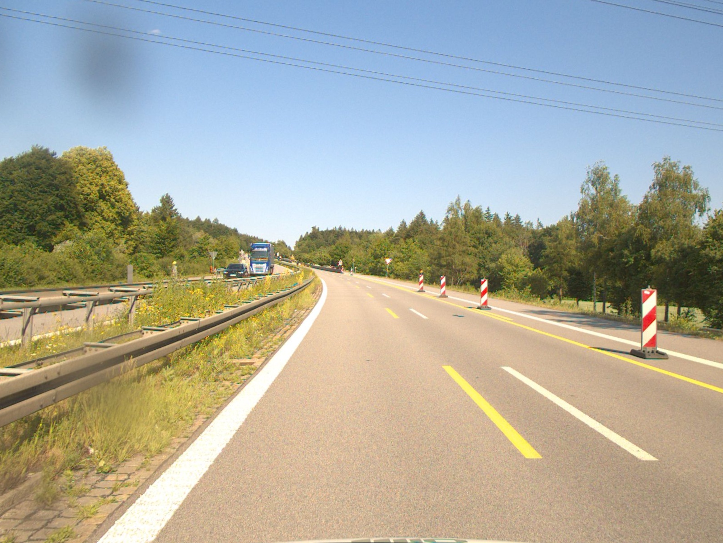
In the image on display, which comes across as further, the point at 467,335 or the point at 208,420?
the point at 467,335

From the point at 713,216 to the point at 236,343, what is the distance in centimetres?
5560

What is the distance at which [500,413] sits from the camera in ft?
26.3

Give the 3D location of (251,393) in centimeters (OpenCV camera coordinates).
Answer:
(-141, 148, 933)

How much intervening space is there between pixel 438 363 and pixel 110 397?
6996 mm

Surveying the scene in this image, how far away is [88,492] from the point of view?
202 inches

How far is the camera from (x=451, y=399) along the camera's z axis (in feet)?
29.3

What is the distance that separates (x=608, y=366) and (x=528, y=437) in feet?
18.1

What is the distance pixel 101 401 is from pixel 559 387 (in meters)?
6.14

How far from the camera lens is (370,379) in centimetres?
1051

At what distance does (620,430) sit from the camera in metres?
7.20

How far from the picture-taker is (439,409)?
26.8ft

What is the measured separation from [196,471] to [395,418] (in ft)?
8.65

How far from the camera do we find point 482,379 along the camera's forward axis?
34.3 feet

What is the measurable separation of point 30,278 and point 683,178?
56893 mm

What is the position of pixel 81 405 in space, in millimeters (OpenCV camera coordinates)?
(-2395, 1085, 6265)

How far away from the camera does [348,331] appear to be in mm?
18923

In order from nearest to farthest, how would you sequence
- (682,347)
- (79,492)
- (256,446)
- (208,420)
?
1. (79,492)
2. (256,446)
3. (208,420)
4. (682,347)

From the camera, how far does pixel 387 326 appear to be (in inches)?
798

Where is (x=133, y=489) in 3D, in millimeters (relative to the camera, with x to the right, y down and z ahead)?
(-1617, 1473, 5212)

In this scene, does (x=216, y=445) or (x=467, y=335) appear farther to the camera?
(x=467, y=335)

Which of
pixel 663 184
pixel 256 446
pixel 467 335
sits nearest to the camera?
pixel 256 446

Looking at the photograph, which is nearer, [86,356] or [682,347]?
[86,356]
